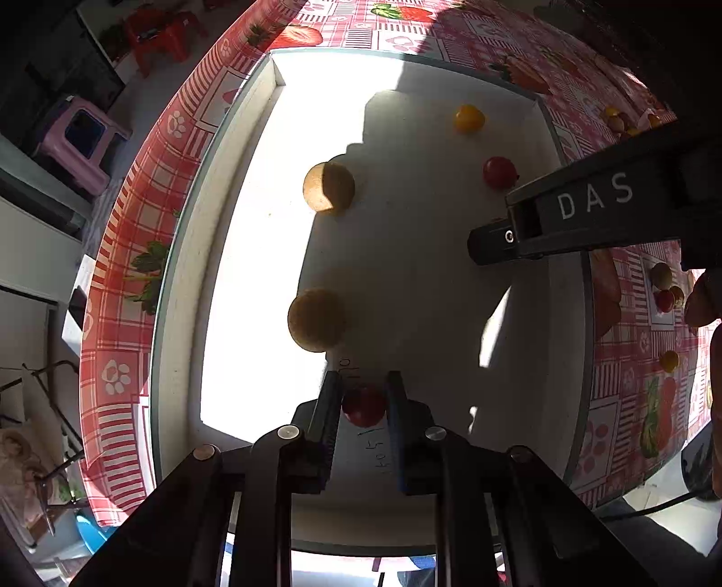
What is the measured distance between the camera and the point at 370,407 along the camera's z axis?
115mm

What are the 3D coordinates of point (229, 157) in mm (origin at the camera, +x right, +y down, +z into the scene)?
(-80, -89, 134)

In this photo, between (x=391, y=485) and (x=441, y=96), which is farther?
(x=441, y=96)

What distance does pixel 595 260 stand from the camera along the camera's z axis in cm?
15.1

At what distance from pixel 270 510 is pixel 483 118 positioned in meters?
0.224

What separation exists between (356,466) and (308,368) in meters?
0.054

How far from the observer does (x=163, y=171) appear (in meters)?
0.116

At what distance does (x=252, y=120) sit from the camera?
146mm

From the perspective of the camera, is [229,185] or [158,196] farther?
[229,185]

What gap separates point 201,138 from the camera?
136 millimetres

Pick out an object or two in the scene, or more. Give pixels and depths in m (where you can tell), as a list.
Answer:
- red cherry tomato (364, 406): 0.115 m
- pink stool (83, 141)
- white tray (190, 280): 0.120 m

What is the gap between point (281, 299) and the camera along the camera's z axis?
133 millimetres

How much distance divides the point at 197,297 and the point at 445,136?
0.597ft

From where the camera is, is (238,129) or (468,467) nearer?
(468,467)

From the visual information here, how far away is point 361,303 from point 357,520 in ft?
0.364

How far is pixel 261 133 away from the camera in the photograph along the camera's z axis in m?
0.151

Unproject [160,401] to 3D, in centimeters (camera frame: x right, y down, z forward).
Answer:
(-9.2, 4.2, 9.7)

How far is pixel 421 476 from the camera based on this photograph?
66mm
